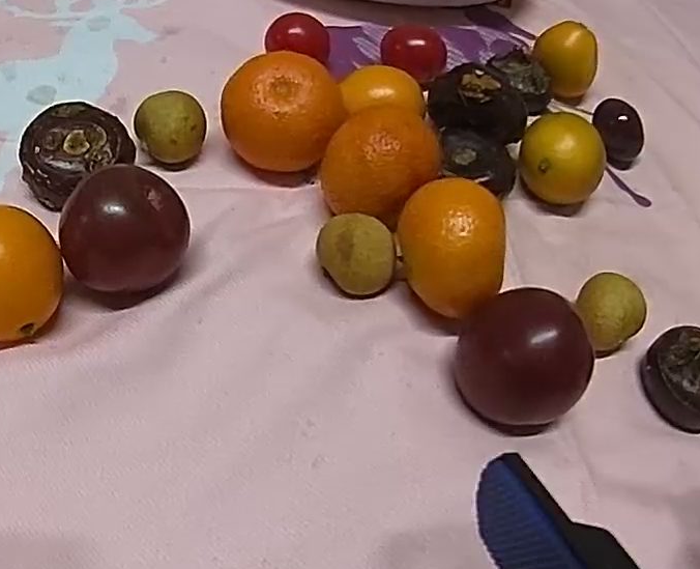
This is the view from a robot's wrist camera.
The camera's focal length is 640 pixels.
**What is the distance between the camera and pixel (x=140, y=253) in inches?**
6.8

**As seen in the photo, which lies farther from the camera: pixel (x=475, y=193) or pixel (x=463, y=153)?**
pixel (x=463, y=153)

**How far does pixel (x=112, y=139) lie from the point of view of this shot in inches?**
8.2

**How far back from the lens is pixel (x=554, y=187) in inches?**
9.6

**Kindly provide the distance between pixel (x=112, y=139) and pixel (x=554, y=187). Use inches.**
6.7

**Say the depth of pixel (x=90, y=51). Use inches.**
10.7

